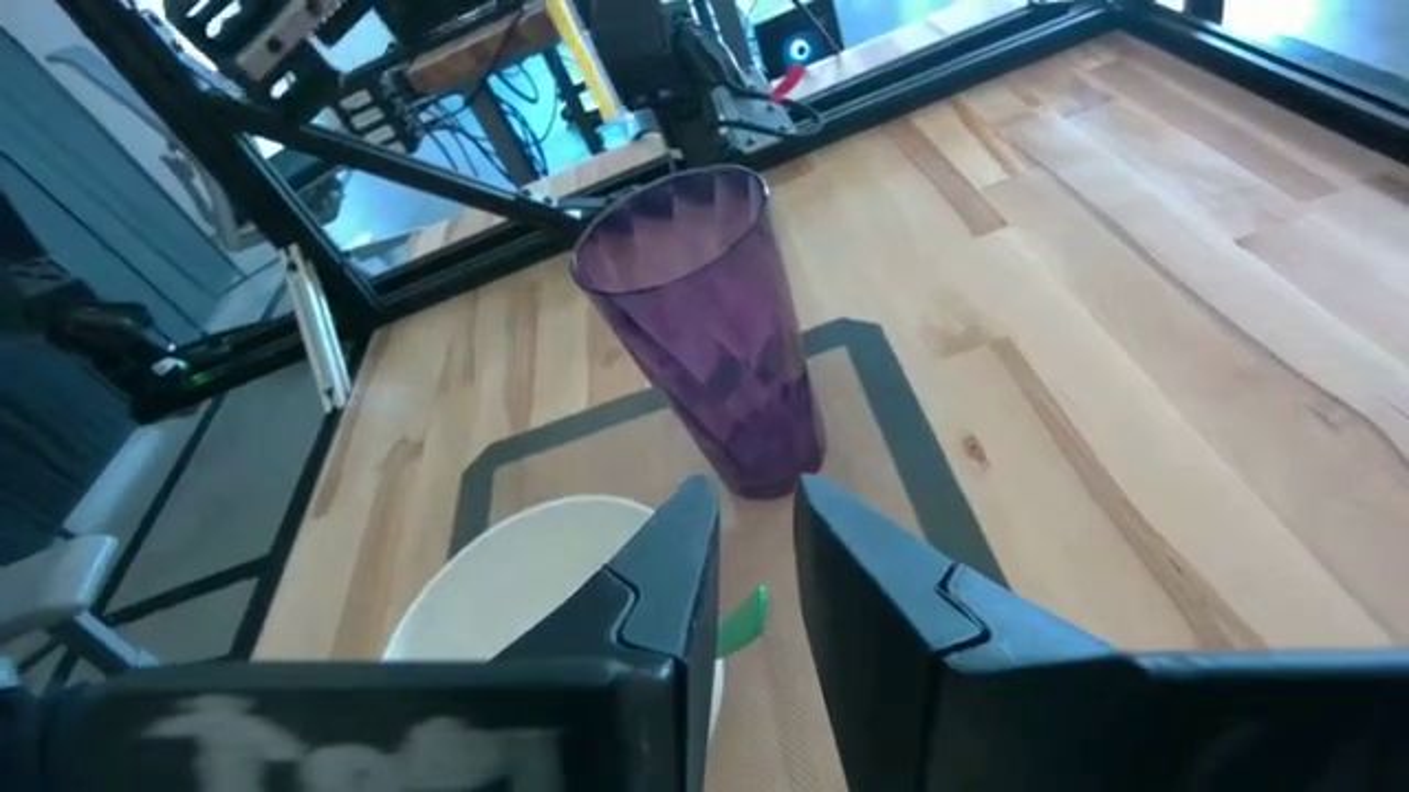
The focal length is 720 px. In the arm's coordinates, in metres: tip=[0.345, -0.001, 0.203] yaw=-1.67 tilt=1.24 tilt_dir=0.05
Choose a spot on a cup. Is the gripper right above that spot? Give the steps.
Cup: at (705, 331)
Where the gripper would land: below the picture
Error right in the picture ≈ -0.044 m
Error up in the picture ≈ 0.165 m
Picture right, in the arm's axes = (cos(yaw), sin(yaw)) = (cos(-1.67), sin(-1.67)) = (-0.099, -0.995)
Picture up, in the arm's axes = (-sin(yaw), cos(yaw)) = (0.995, -0.099)
Move = error right * picture right + error up * picture up = -0.044 * (-0.099, -0.995) + 0.165 * (0.995, -0.099) = (0.169, 0.027) m
Goal = tip + move = (0.345, -0.001) + (0.169, 0.027) = (0.514, 0.026) m
Distance to move = sqrt(0.169^2 + 0.027^2) = 0.171 m
Lined up (within 0.02 m)? 0.171 >= 0.02, so no
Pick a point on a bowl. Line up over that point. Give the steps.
Bowl: at (540, 584)
Where the gripper would land: below the picture
Error right in the picture ≈ -0.161 m
Error up in the picture ≈ 0.125 m
Picture right, in the arm's axes = (cos(yaw), sin(yaw)) = (cos(-1.67), sin(-1.67)) = (-0.099, -0.995)
Picture up, in the arm's axes = (-sin(yaw), cos(yaw)) = (0.995, -0.099)
Move = error right * picture right + error up * picture up = -0.161 * (-0.099, -0.995) + 0.125 * (0.995, -0.099) = (0.140, 0.148) m
Goal = tip + move = (0.345, -0.001) + (0.140, 0.148) = (0.485, 0.147) m
Distance to move = sqrt(0.140^2 + 0.148^2) = 0.204 m
Lined up to begin with (within 0.02 m)? 0.204 >= 0.02, so no
